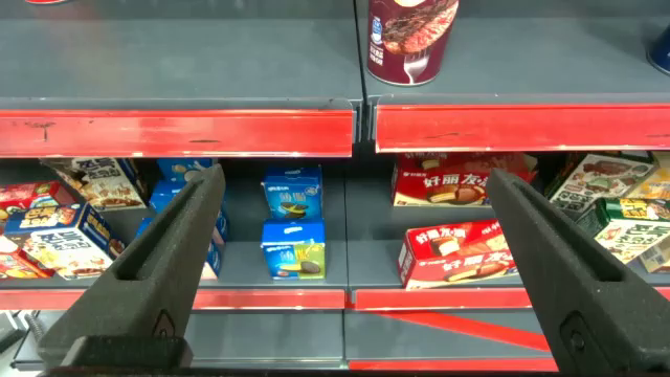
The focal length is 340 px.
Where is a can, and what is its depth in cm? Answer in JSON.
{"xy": [410, 24], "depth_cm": 25.5}
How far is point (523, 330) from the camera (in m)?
0.851
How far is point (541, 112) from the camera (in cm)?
28.2
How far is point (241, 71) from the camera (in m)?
0.309
